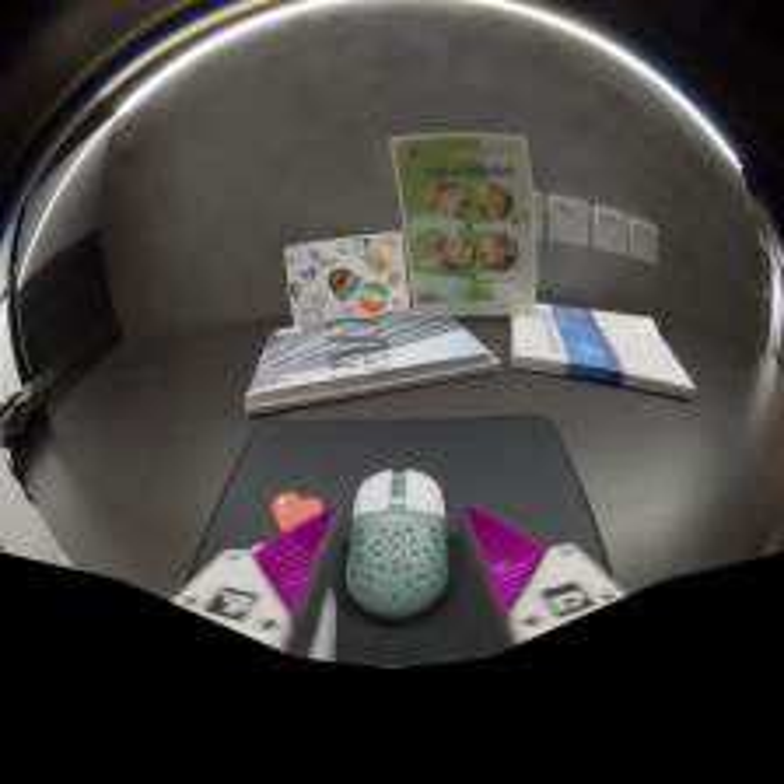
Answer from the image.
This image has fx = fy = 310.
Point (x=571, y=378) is 0 mm above the work surface.
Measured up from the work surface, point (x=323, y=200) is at 226 mm.
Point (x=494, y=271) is 91 mm above the work surface.
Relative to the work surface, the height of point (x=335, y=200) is 222 mm.
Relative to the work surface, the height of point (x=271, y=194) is 262 mm.
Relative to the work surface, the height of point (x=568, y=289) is 51 mm.
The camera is 188 mm above the work surface.
